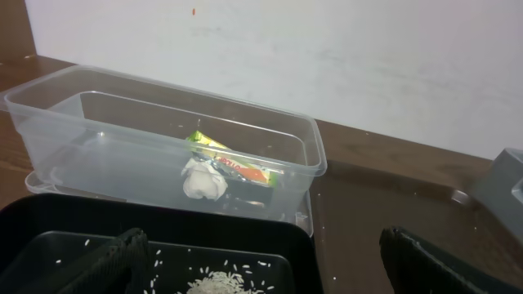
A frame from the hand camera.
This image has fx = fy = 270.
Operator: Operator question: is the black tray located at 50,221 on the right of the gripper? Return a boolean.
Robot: false
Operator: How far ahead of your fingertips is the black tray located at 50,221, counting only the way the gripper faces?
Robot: Estimated 5 inches.
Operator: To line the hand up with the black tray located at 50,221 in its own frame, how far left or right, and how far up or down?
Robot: The gripper should go 8 inches left and 4 inches down.
